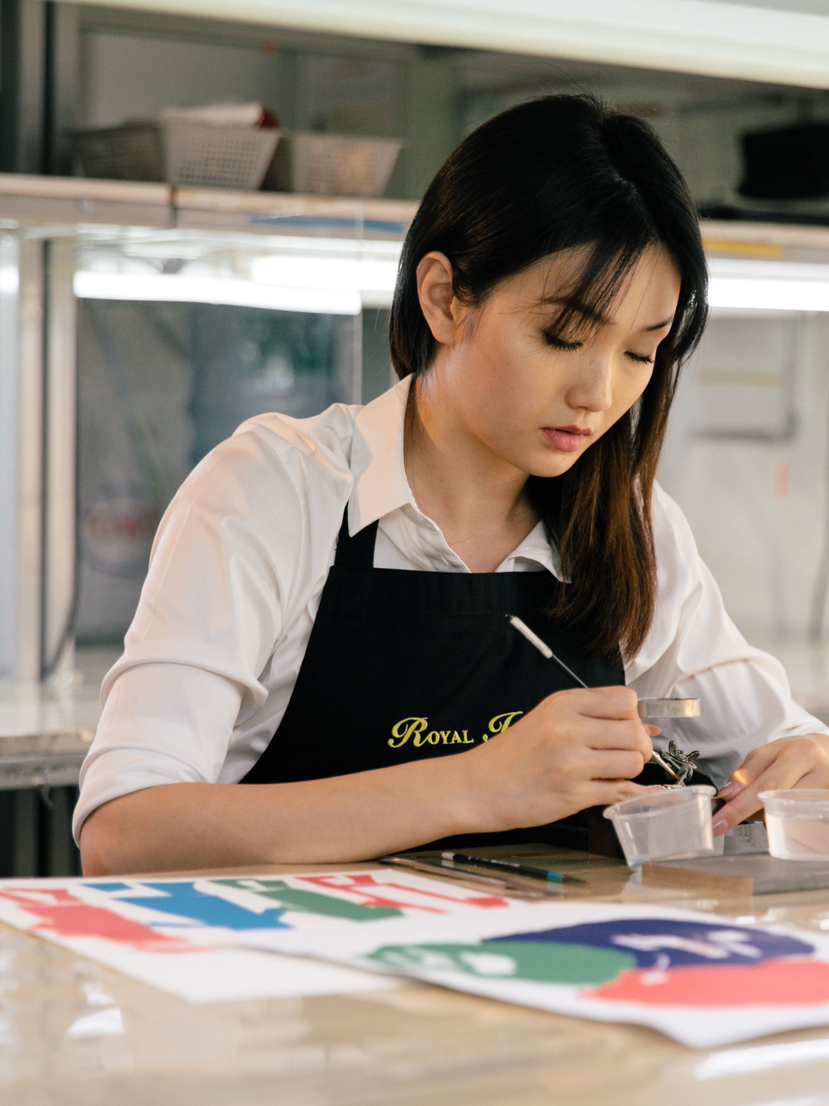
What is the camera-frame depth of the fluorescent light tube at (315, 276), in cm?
318.9
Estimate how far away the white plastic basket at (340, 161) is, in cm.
324.2
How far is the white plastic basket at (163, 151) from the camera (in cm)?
312.5
